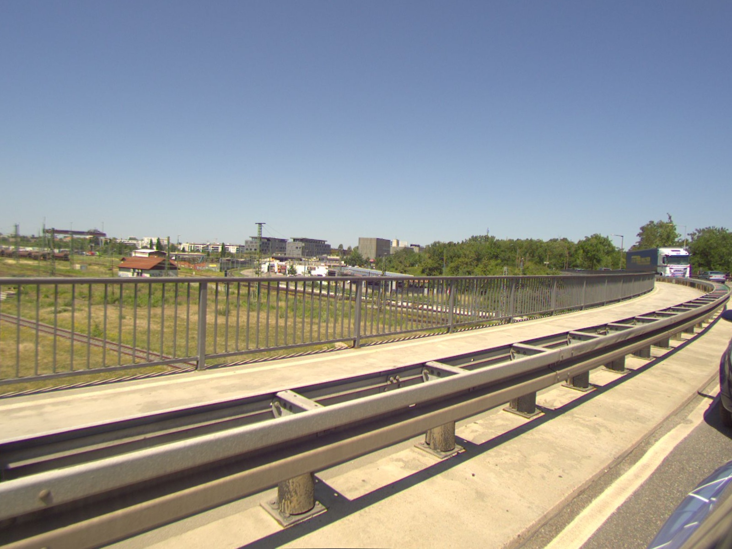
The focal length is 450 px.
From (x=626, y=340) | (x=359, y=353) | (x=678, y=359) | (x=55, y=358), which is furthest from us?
(x=359, y=353)

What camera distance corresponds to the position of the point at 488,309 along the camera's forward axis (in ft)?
30.0

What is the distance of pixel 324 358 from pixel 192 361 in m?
11.7

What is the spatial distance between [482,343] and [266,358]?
114ft

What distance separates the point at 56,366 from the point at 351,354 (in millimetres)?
24541

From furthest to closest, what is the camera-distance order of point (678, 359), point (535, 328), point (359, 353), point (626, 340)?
point (359, 353)
point (535, 328)
point (678, 359)
point (626, 340)

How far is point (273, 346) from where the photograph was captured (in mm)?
45660

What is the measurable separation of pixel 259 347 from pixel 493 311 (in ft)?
122

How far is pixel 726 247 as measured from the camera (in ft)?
247

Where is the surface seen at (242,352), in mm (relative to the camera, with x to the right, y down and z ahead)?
(-11513, 7012, 41693)

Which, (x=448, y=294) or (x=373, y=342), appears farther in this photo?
(x=373, y=342)

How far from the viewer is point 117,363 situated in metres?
35.8

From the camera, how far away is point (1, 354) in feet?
119

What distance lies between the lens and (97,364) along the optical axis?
114 ft

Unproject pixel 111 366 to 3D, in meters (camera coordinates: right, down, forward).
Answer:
(-19.91, 6.96, 34.48)

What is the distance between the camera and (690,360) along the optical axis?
712cm

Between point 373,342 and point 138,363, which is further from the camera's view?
point 373,342

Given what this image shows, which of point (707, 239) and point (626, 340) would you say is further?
point (707, 239)

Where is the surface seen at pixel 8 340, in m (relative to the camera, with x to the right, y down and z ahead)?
(-34.13, 6.04, 41.45)

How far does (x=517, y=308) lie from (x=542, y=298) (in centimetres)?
126

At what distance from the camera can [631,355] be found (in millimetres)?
7118

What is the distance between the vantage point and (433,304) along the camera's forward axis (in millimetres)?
7786

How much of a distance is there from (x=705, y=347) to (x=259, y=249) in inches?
2808
